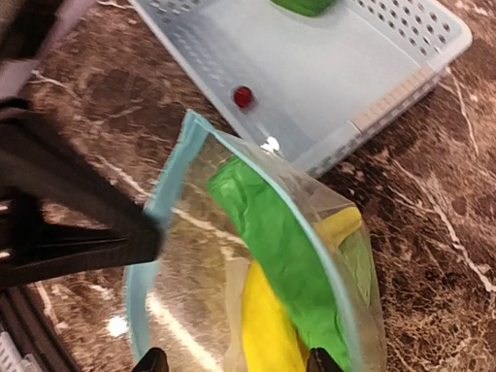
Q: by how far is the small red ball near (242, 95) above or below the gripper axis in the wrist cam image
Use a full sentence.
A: According to the wrist camera, the small red ball near (242, 95) sits relative to the claw's center line at 40 mm up.
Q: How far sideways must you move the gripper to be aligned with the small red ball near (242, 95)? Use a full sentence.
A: The lateral move that lines the hand up with the small red ball near (242, 95) is 4 mm to the right.
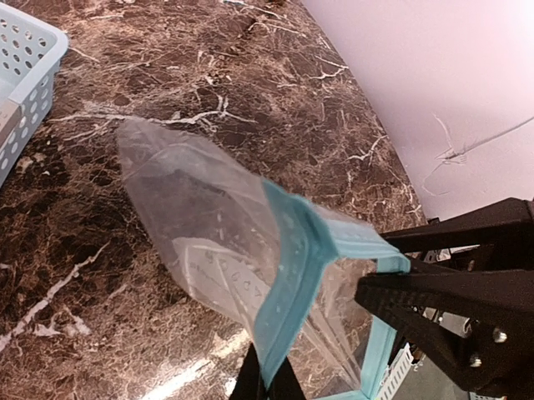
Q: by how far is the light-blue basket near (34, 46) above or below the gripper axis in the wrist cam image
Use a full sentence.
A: According to the wrist camera, the light-blue basket near (34, 46) sits relative to the claw's center line at 133 mm up.
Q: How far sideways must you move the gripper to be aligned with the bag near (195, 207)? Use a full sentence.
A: The lateral move that lines the hand up with the bag near (195, 207) is 57 mm to the left.
